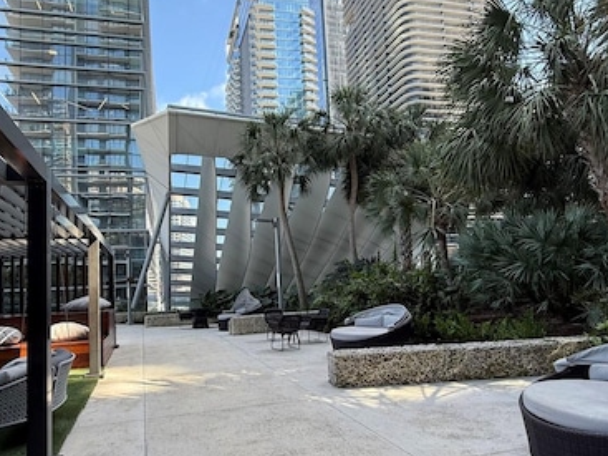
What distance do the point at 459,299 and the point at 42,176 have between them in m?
8.69

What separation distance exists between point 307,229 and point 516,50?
15.4m

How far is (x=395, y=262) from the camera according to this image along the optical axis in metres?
15.3

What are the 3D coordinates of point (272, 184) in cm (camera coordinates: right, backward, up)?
(-137, -1871, 172)

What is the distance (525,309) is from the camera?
8.62 m

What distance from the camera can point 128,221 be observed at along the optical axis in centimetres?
2542

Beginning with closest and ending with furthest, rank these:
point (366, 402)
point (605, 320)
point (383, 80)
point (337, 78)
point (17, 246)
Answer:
point (366, 402) < point (605, 320) < point (17, 246) < point (383, 80) < point (337, 78)

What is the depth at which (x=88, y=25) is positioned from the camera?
28.1 metres

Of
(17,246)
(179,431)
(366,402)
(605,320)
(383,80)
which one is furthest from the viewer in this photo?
(383,80)

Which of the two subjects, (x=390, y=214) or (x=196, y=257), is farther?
(x=196, y=257)

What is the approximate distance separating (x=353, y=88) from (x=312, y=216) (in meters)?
7.10

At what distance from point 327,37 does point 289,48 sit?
4.52m

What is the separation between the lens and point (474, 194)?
890 centimetres

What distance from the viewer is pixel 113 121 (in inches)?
1047

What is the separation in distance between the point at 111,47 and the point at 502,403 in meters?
29.9

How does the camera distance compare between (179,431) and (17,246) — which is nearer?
(179,431)

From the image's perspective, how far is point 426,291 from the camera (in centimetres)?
1039

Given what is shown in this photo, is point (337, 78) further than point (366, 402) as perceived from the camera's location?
Yes

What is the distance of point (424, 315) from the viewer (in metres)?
9.61

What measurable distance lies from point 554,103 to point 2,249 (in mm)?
11735

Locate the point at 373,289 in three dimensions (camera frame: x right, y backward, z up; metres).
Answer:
(1.61, -10.90, -1.49)

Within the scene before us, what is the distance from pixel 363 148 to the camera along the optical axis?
54.6 ft

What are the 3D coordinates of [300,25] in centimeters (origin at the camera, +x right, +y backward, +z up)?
(-49, -3945, 1690)
